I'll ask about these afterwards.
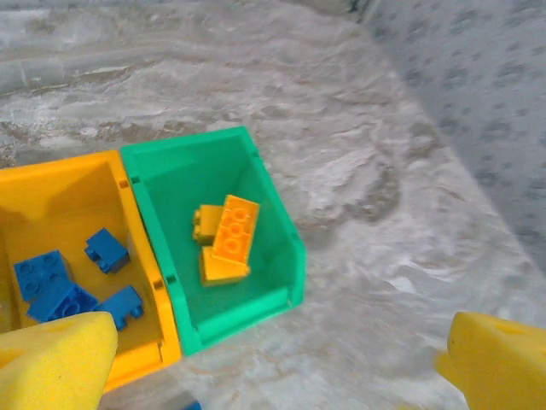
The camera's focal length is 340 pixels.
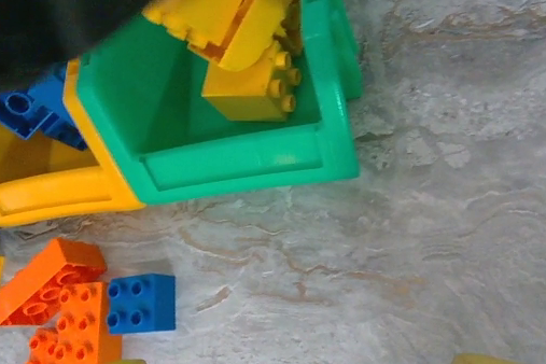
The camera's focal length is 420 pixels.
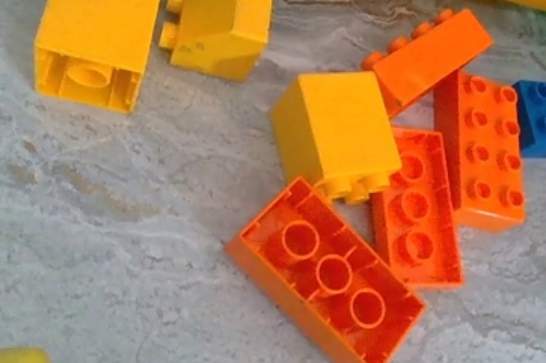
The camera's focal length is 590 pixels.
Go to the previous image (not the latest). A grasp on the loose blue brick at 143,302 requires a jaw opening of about 38 millimeters.
